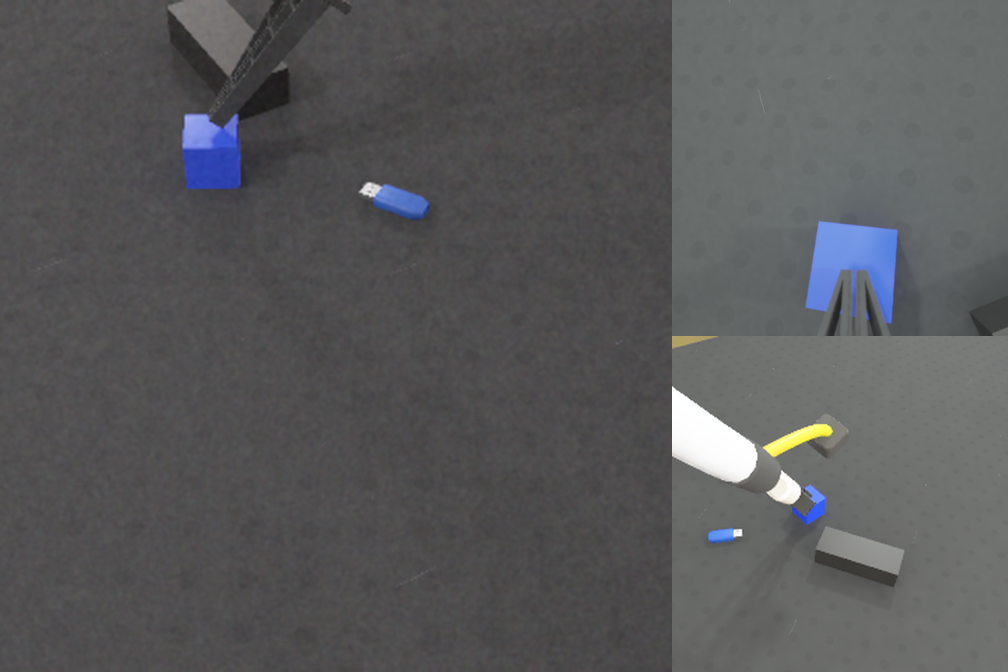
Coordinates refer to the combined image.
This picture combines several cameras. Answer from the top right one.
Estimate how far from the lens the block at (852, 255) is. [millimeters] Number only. 103
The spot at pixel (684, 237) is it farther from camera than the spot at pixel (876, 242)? Yes
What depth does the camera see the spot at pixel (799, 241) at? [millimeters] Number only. 146
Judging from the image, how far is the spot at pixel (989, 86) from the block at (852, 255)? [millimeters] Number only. 134
